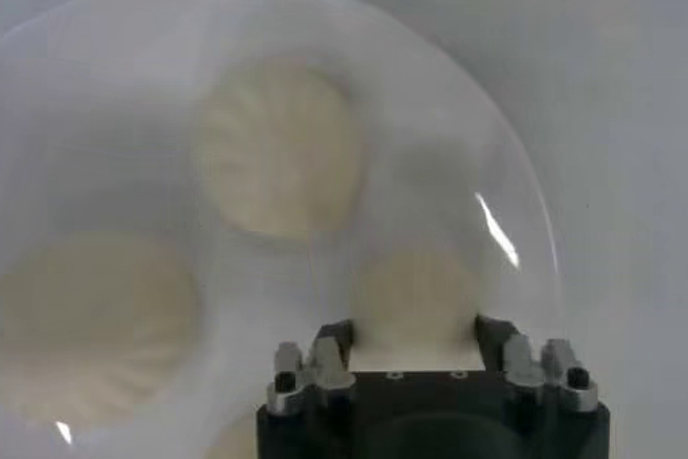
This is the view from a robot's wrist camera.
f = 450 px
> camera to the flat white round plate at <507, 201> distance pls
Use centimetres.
About 25.2 centimetres.
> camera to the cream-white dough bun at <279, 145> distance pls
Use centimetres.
About 22.4 centimetres.
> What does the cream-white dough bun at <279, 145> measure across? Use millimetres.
Just about 83 millimetres.
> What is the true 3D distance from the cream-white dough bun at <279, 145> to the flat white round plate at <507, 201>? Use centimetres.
~12.8 centimetres
